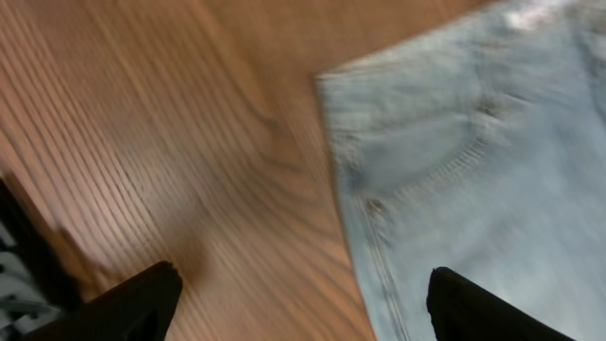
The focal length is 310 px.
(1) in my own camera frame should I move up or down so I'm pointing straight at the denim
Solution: up
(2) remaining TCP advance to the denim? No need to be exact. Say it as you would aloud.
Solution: sixteen centimetres
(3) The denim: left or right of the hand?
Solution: right
